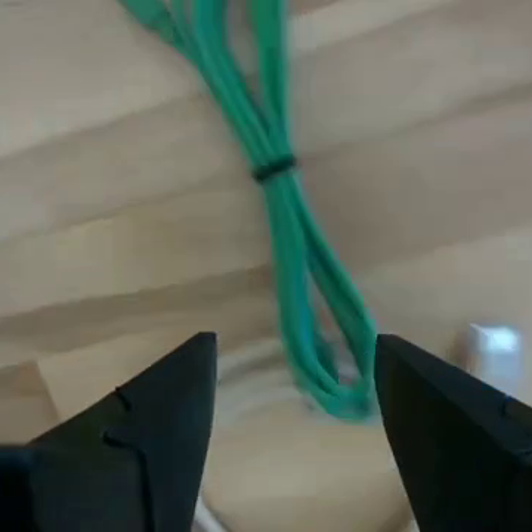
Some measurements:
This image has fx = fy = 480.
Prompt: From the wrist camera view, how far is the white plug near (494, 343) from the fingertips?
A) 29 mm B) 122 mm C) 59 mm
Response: B

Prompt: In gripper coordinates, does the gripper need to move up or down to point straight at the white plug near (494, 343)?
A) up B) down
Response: B

